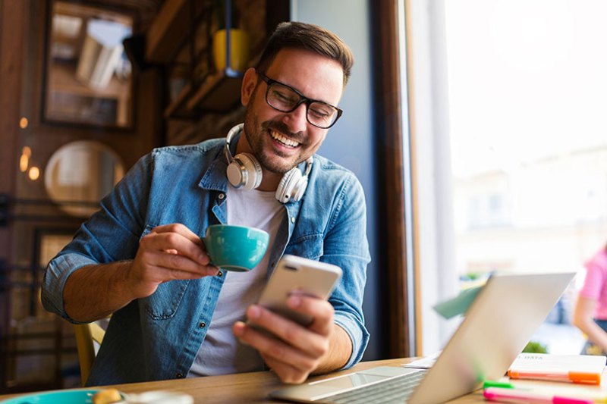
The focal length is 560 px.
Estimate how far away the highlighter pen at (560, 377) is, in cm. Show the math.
Edges: (506, 375), (601, 378)
Real span across the view ≈ 16.9 cm
Apparent span = √((601 − 506)² + (378 − 375)²) = 95 px
Depth = focal length × real span / apparent span = 560 × 16.9 / 95 = 99.6 cm
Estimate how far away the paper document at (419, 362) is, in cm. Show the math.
Edges: (402, 365), (440, 352)
Real span across the view ≈ 8.7 cm
Apparent span = √((440 − 402)² + (365 − 352)²) = 40 px
Depth = focal length × real span / apparent span = 560 × 8.7 / 40 = 121.8 cm
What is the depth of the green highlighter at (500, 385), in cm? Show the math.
Edges: (482, 385), (513, 385)
Real span across the view ≈ 5.0 cm
Apparent span = 513 − 482 = 31 px
Depth = focal length × real span / apparent span = 560 × 5.0 / 31 = 90.3 cm
